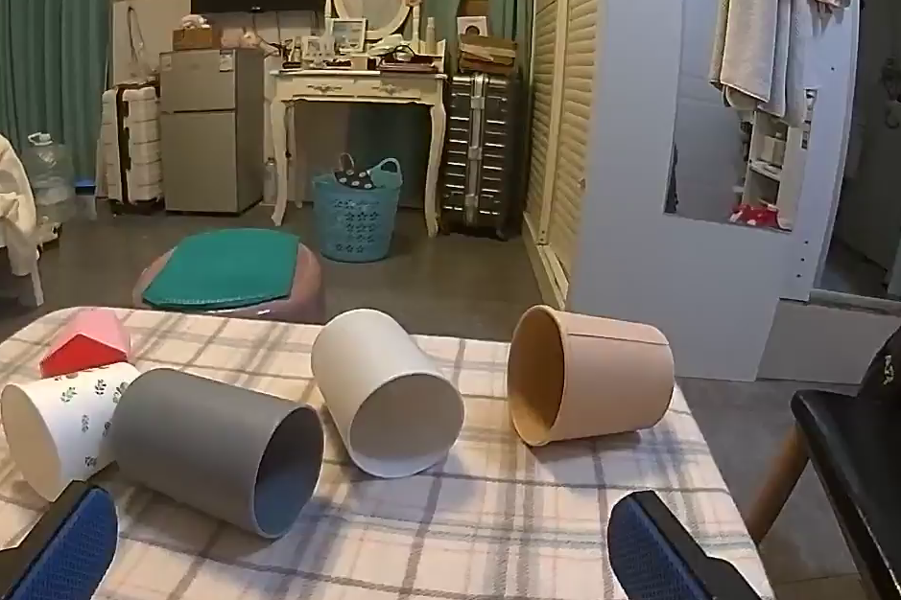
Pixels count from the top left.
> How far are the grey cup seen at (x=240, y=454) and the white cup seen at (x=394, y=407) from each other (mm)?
94 mm.
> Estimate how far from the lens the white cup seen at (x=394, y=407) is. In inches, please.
12.6 in.
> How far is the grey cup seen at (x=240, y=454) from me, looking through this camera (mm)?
262 mm.
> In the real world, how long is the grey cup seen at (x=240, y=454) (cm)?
11.5 cm.
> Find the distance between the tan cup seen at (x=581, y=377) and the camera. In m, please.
0.321 m.
